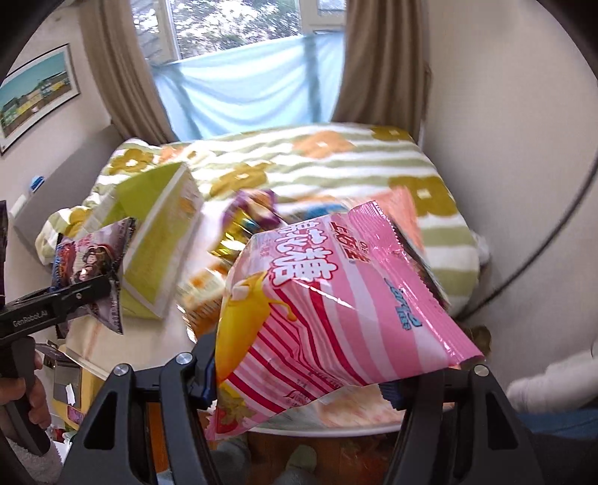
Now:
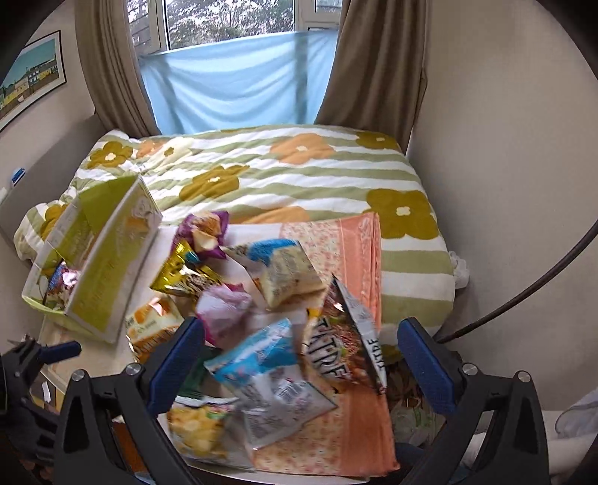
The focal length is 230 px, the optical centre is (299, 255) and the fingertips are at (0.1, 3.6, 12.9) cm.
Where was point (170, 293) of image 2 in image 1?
[228, 258]
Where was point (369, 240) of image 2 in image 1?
[404, 209]
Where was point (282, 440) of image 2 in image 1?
[350, 392]
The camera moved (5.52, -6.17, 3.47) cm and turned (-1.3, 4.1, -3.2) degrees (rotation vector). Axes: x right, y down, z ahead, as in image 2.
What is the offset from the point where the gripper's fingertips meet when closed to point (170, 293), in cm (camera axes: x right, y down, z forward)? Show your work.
Match in image 1: (228, 258)
Lens distortion: too large to triangulate
Estimated depth ≈ 27.0 cm
Right of the camera ≈ -17.3 cm
Down from the camera ≈ 5.1 cm
Offset = (right, down, depth) − fingertips = (-17.3, 5.1, 27.0) − (0.1, 3.6, 12.9) = (-17.4, 1.5, 14.1) cm
Would the fingertips close on that exact spot? no
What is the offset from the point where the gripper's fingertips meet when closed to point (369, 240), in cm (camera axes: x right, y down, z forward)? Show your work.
Match in image 1: (404, 209)
Lens distortion: too large to triangulate
Estimated depth ≈ 36.1 cm
Right of the camera ≈ 11.3 cm
Down from the camera ≈ -2.4 cm
Offset = (right, down, depth) − fingertips = (11.3, -2.4, 36.1) − (0.1, 3.6, 12.9) = (11.2, -6.0, 23.2) cm
Would the fingertips close on that exact spot? no
